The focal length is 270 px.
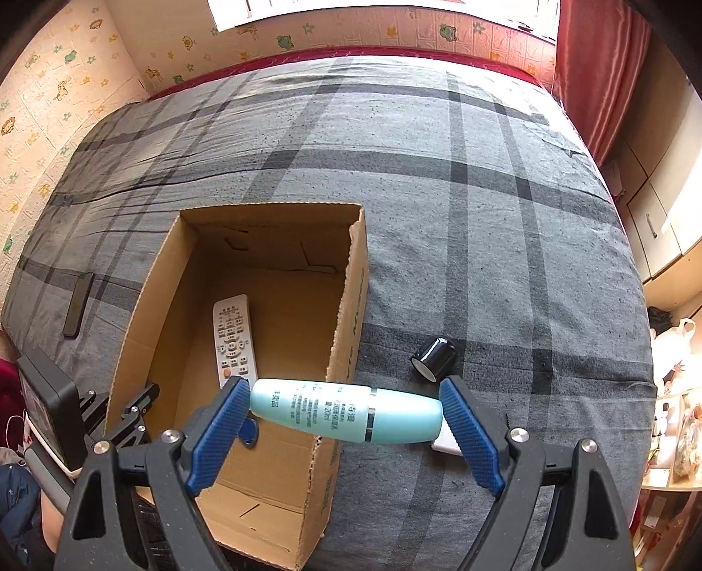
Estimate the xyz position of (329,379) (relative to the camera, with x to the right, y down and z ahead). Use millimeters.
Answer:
(-14, 59, 166)

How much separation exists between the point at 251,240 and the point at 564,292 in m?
0.41

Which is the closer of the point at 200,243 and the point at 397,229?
the point at 200,243

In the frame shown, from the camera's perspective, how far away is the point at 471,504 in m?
0.20

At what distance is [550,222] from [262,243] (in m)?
0.42

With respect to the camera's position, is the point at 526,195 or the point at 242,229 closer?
the point at 242,229

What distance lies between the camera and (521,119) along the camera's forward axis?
466 millimetres

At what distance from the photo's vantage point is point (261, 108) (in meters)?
0.56

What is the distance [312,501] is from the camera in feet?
0.45

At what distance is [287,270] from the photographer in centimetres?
34.0

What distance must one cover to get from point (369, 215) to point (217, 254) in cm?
21.1

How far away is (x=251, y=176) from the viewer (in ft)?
1.43

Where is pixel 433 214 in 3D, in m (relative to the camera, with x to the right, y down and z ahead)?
(0.114, -0.099, 0.359)

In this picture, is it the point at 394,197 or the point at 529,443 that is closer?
the point at 529,443

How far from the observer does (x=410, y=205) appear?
14.56 inches

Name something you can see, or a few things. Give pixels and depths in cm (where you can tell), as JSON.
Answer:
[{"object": "light blue tube bottle", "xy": [347, 410], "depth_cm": 10.5}, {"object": "open cardboard box", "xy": [347, 307], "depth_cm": 19.3}, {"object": "white remote", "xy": [233, 341], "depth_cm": 28.2}, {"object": "blue key fob", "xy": [250, 434], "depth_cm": 24.7}, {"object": "dark phone", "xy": [78, 305]}, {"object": "small black cap", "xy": [433, 358], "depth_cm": 24.7}]

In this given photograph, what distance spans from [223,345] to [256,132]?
470 millimetres

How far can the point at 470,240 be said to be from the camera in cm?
33.5
